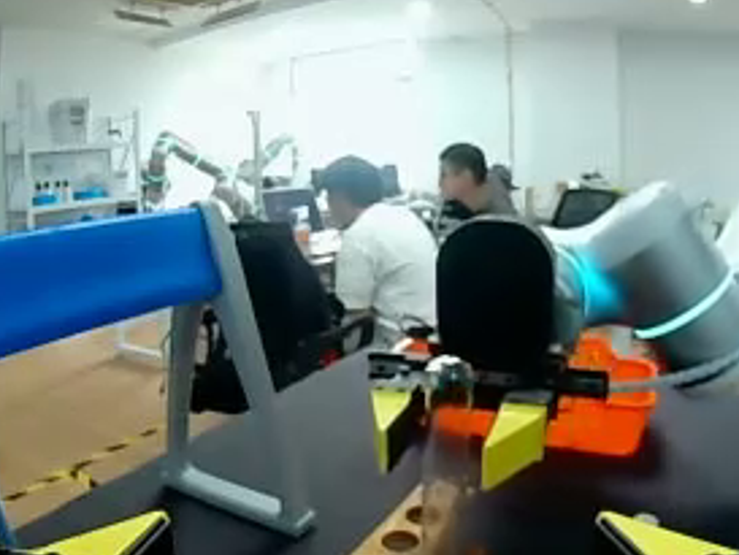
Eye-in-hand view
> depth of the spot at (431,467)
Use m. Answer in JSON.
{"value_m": 0.22}
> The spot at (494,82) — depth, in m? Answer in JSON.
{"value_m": 5.24}
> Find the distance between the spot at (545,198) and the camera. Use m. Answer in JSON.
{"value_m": 5.18}
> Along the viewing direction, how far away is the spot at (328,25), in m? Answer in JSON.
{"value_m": 5.02}
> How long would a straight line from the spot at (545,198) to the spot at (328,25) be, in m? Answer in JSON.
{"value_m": 2.60}
